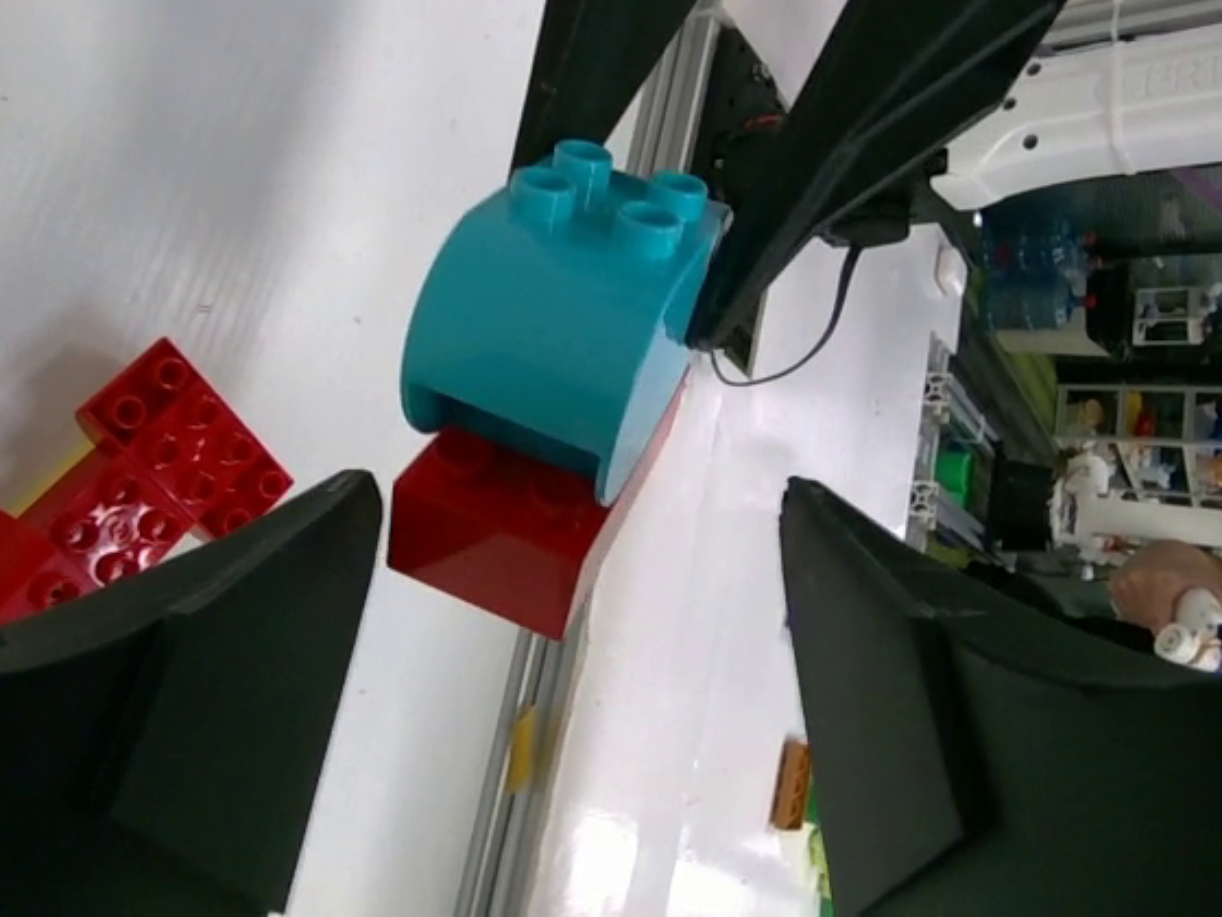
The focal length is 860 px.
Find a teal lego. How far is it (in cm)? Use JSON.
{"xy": [561, 289], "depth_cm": 11.3}
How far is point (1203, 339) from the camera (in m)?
4.31
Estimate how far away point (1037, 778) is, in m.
0.06
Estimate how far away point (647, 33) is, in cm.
15.5
